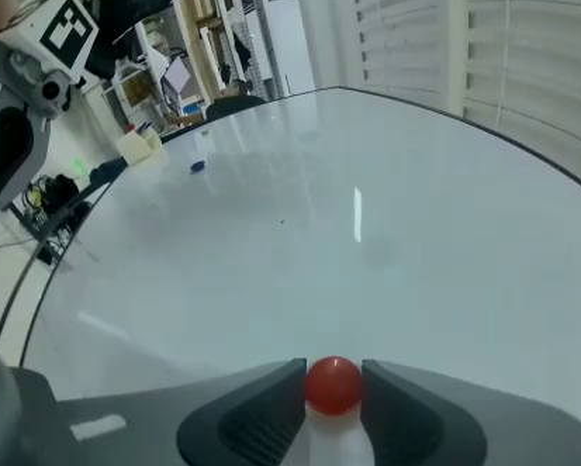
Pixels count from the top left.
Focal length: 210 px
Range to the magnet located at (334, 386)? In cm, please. 8.9 centimeters
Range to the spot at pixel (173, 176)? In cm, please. 41.1 centimeters
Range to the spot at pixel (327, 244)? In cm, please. 17.1 centimeters
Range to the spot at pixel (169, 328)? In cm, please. 15.4 centimeters
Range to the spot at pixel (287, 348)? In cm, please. 11.8 centimeters
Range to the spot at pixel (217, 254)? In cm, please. 20.0 centimeters
